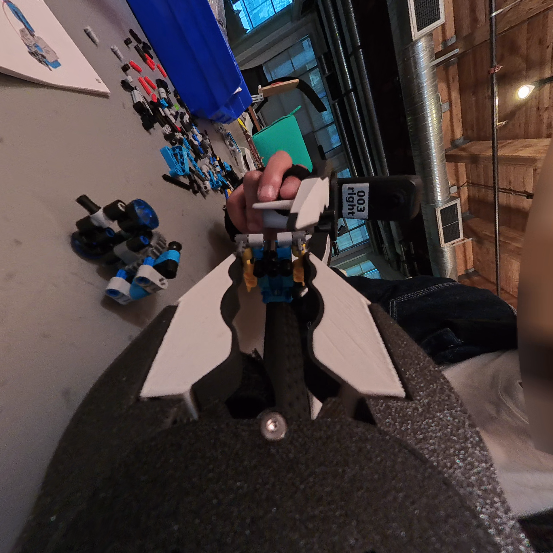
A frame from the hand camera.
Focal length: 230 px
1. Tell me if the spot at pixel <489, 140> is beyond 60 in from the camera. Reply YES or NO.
YES
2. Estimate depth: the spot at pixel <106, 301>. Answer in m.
Depth: 0.123 m.
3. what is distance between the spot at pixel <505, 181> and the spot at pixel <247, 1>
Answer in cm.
About 582.7 cm, straight-line.
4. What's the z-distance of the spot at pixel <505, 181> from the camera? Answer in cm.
Roughly 308.9 cm.
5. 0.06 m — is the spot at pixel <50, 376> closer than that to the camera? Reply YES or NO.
NO
